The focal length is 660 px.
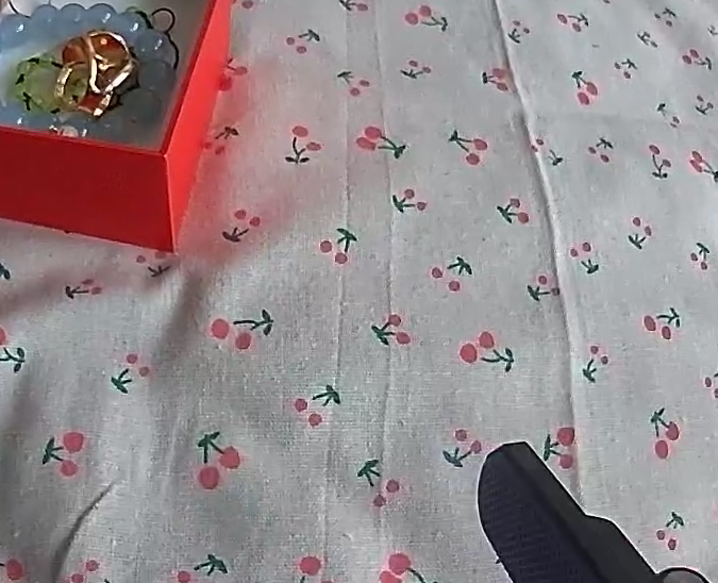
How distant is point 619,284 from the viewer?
9.39 inches

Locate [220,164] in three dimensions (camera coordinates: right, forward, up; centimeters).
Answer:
(-4.9, 22.8, 4.6)

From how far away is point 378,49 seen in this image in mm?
266

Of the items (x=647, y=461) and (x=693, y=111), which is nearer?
(x=647, y=461)

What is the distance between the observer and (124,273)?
204 mm

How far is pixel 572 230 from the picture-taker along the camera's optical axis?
0.242 m

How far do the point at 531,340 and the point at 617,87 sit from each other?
5.57 inches

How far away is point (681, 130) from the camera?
27.9cm

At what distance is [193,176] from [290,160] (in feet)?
0.121

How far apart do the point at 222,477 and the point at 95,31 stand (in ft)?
0.465

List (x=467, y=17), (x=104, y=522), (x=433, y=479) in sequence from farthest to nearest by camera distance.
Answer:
(x=467, y=17) > (x=433, y=479) > (x=104, y=522)

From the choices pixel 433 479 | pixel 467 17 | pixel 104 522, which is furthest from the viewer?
pixel 467 17

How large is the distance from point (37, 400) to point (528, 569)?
0.154 metres

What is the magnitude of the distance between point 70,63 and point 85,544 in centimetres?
14.7

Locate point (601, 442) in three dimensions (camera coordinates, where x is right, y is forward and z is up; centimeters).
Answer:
(8.6, 21.2, -5.1)

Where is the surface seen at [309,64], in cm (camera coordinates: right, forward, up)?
(-1.8, 25.5, 9.2)

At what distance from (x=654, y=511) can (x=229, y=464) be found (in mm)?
148

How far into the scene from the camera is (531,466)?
0.099m

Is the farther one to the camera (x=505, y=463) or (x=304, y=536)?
(x=304, y=536)

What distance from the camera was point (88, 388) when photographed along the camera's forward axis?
0.614 ft

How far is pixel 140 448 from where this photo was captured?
18.3cm

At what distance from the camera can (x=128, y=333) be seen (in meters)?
0.197
